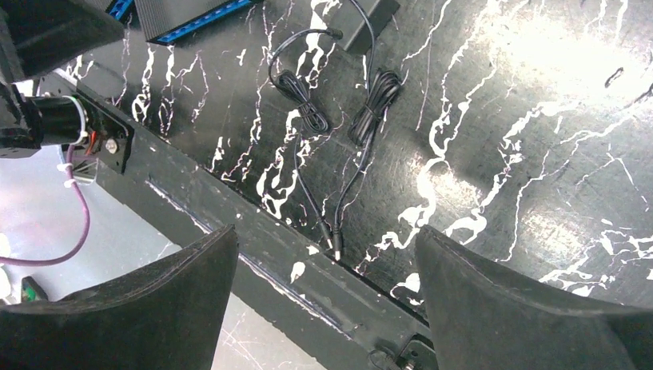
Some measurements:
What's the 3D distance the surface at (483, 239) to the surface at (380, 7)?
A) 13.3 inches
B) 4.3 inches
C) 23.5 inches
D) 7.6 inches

D

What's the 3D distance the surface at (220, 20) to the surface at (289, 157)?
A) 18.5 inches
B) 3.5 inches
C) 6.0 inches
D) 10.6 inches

C

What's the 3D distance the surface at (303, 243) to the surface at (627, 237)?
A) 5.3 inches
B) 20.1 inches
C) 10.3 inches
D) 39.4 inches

C

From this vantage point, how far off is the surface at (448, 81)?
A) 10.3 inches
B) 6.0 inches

A

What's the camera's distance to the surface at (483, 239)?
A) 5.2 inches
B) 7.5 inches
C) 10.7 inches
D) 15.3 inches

C

